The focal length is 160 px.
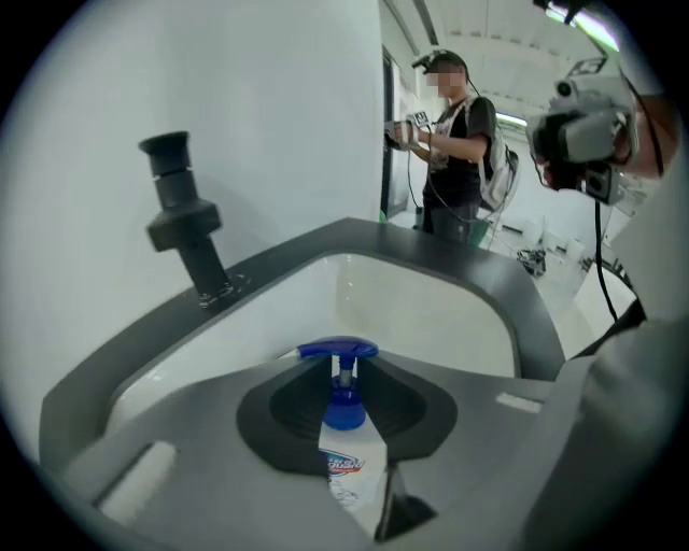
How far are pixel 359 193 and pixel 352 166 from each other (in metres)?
0.09

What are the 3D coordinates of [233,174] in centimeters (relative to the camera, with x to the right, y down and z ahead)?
(-17.3, -15.5, 19.9)

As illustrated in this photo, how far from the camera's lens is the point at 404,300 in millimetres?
246

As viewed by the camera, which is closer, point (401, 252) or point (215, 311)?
point (215, 311)

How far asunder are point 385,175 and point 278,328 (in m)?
1.42

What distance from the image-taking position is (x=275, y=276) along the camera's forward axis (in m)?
0.22

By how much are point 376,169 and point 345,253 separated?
1.539 feet

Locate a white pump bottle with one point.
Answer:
[350,457]

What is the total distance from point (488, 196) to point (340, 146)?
0.69 meters

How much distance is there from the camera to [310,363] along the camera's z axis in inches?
3.52

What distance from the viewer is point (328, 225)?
393 mm

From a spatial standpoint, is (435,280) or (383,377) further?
(435,280)

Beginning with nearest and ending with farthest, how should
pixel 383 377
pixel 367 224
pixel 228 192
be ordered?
pixel 383 377 < pixel 228 192 < pixel 367 224

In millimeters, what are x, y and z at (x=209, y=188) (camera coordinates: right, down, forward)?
(-195, -124, 178)

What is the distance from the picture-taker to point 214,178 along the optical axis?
7.02 inches

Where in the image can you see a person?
(452, 141)

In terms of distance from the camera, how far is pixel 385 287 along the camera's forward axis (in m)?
0.26

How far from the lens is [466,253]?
288mm

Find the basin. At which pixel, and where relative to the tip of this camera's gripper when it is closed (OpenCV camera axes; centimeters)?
(431, 313), offset (12.1, 0.6, 11.4)

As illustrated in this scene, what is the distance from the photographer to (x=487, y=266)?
24.8 cm
